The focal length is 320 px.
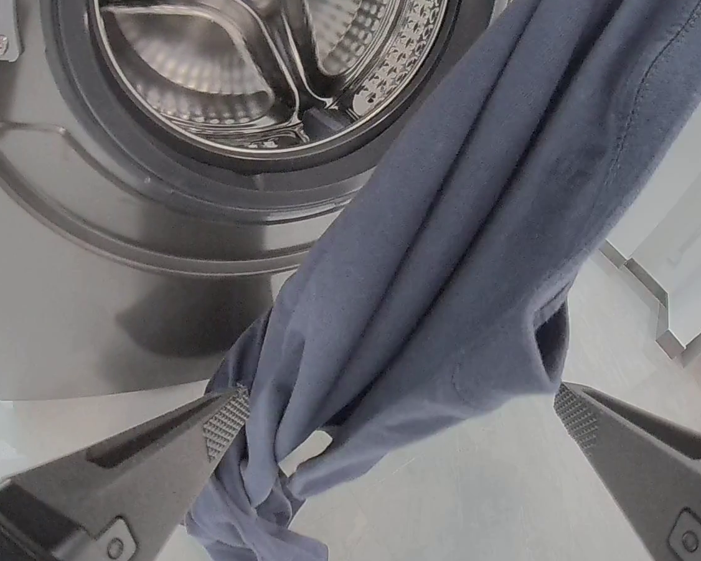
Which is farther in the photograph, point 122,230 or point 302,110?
point 302,110

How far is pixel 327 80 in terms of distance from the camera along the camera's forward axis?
48.7 cm

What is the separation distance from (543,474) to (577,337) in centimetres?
61.3

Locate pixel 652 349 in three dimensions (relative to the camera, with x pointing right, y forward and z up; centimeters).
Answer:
(144.8, 117.8, -40.6)

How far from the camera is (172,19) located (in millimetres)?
308

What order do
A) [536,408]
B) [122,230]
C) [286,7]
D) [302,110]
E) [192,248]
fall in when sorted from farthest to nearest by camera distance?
[536,408], [302,110], [286,7], [192,248], [122,230]

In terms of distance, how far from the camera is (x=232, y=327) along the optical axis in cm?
36.3

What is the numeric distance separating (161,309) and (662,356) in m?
1.98

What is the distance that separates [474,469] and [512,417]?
6.70 inches

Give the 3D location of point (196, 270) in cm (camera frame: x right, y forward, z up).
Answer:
(-13.4, 27.2, 0.6)

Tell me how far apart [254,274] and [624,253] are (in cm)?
258.9

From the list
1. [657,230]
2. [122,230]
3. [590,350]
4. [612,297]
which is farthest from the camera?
[657,230]

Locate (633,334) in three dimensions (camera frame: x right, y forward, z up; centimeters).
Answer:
(131.3, 119.1, -31.2)

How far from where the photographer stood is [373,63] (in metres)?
0.46

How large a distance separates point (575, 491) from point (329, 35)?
3.195ft

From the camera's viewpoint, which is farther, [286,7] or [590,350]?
[590,350]

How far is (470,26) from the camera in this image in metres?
0.21

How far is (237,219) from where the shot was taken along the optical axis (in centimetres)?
25.5

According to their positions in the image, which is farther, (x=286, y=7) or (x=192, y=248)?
(x=286, y=7)

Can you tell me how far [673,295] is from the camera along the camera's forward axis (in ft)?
5.20

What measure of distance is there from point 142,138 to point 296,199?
0.13m

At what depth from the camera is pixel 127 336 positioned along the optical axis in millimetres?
293

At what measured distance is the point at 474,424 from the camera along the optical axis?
1.878 feet
